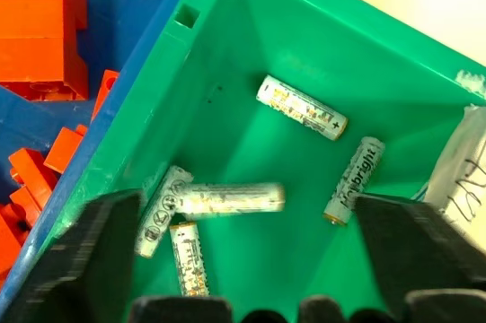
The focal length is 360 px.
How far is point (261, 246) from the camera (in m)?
0.189
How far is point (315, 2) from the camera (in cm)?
11.5
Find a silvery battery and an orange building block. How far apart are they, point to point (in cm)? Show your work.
Silvery battery: pixel (278, 95), depth ≈ 18.0 cm
Orange building block: pixel (68, 140), depth ≈ 16.4 cm
Gap across the image ≈ 10.3 cm
Depth gap = 18.0 - 16.4 = 1.6 cm
Total distance = √(gap across the image² + depth gap²) = √(10.3² + 1.6²) = 10.4 cm
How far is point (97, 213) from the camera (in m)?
0.077
